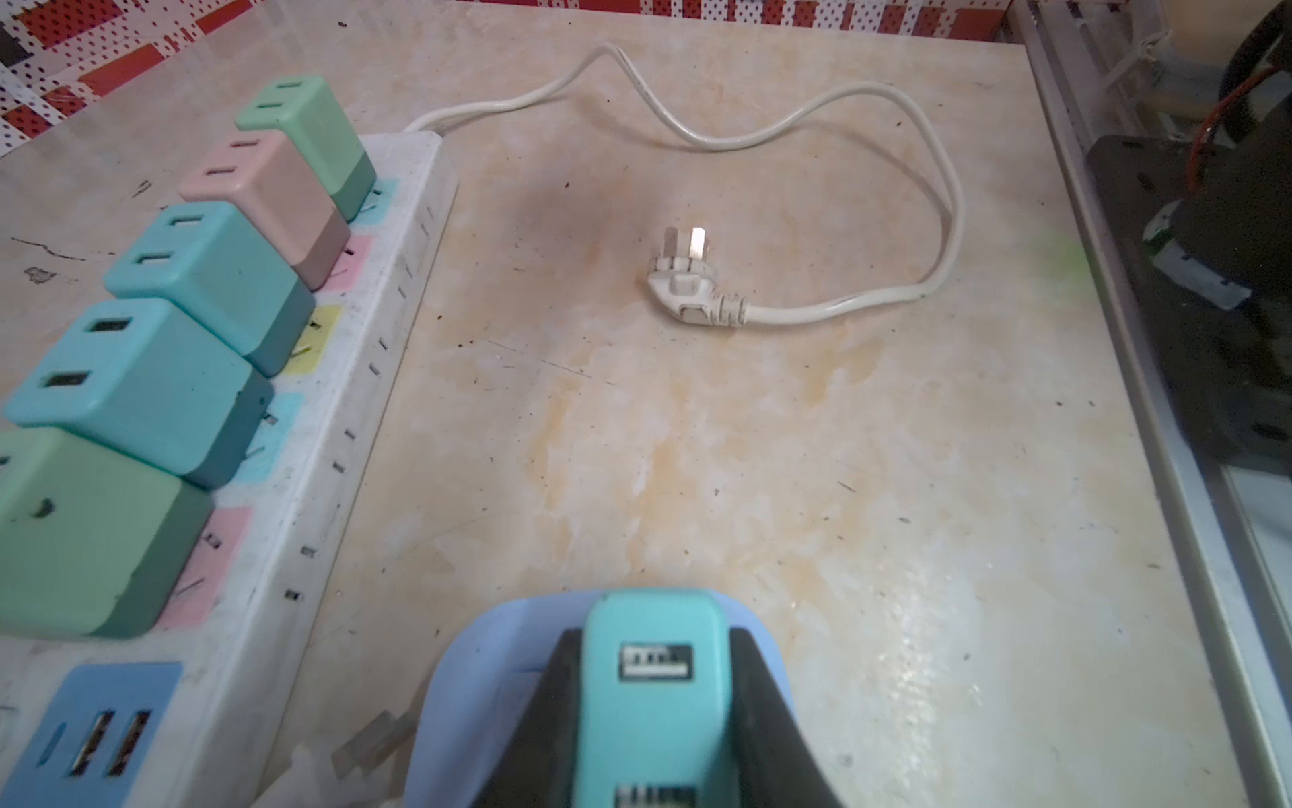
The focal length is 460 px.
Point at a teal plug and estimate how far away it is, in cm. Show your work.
Pixel: (653, 755)
Opposite edges: (581, 698), (731, 698)
Size in pixels = 731 - 581 = 150 px
Actual size: about 2.4 cm
Depth = focal length * actual size / size in pixels = 460 * 2.4 / 150 = 7.4 cm
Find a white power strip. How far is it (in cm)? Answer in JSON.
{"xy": [235, 624], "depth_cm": 13.0}
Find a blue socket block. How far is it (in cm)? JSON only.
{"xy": [136, 382], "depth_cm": 12.5}
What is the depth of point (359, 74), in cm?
36.8
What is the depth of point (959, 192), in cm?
24.4
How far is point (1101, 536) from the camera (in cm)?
16.2
